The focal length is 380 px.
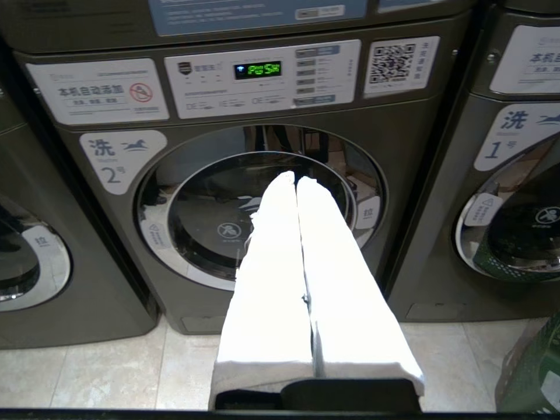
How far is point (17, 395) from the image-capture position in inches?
44.72

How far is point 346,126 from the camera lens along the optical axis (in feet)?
2.174

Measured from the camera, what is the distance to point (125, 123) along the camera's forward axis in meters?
0.605

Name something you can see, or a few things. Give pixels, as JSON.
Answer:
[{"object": "horse logo", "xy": [251, 204]}]

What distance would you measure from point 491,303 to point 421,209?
0.495 metres

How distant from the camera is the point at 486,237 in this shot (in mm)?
898

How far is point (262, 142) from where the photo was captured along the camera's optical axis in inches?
26.48

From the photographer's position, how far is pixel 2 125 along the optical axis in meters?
0.607

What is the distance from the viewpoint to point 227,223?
84.2 centimetres

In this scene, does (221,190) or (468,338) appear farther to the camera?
(468,338)

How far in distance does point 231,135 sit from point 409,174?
0.376 m

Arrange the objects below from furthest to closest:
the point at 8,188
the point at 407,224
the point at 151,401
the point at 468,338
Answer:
the point at 468,338
the point at 151,401
the point at 407,224
the point at 8,188

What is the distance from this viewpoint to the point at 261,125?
633mm

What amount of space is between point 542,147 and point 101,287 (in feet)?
3.420

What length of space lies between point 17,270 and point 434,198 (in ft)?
3.266

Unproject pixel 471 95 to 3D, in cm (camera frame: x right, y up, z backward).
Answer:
(31.9, 19.2, -65.5)

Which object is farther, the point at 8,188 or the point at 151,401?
the point at 151,401

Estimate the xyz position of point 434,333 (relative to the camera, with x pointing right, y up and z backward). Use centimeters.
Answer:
(49.6, -40.0, -125.0)
